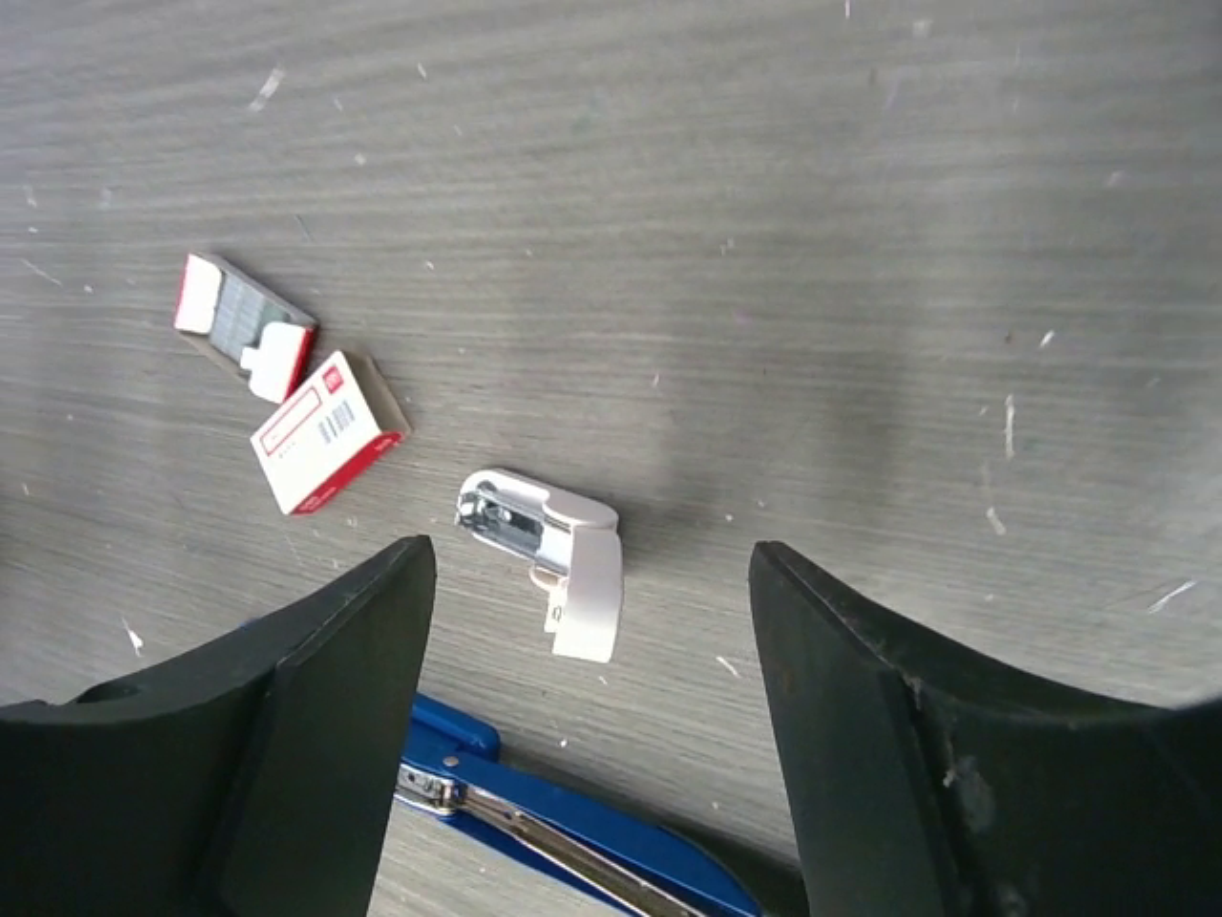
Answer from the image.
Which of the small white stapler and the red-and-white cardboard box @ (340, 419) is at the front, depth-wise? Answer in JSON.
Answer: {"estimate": "small white stapler"}
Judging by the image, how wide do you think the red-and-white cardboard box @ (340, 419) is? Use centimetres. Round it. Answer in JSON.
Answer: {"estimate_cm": 4}
